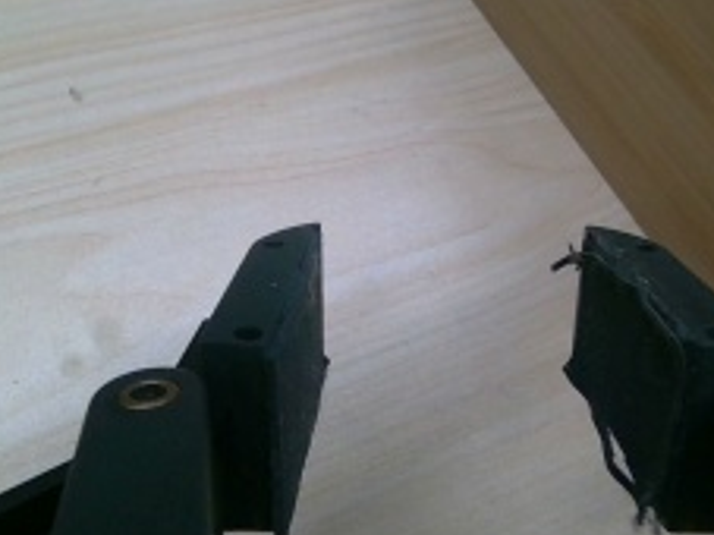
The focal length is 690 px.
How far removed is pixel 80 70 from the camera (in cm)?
17.7

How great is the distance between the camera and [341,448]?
0.13 metres

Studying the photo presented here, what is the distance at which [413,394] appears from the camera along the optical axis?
13.8 centimetres

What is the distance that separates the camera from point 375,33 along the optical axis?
0.19 metres

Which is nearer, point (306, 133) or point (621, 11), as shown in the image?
point (621, 11)

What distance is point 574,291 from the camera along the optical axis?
15.1 centimetres

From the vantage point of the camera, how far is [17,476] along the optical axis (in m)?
0.13

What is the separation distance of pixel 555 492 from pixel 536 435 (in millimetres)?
11

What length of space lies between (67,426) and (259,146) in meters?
0.08

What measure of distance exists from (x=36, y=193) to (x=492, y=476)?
117 millimetres

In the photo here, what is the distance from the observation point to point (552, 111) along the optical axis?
0.584ft

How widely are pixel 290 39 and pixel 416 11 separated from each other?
3.8 centimetres

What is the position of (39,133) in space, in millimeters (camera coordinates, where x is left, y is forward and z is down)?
(76, 167, -32)

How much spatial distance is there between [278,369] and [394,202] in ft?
0.31

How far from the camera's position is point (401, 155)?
16.8cm

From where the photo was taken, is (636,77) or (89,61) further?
(89,61)

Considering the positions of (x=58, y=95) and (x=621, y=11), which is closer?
(x=621, y=11)

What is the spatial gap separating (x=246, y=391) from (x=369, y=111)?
4.57 inches

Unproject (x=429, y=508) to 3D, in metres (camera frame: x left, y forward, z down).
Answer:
(-0.014, 0.128, 0.045)

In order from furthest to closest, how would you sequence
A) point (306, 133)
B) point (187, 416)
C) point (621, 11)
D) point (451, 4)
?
point (451, 4)
point (306, 133)
point (621, 11)
point (187, 416)

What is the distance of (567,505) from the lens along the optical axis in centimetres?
12.9

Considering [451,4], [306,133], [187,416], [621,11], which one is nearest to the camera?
[187,416]

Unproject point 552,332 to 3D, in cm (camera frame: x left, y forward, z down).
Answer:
(-4.2, 14.6, 1.4)
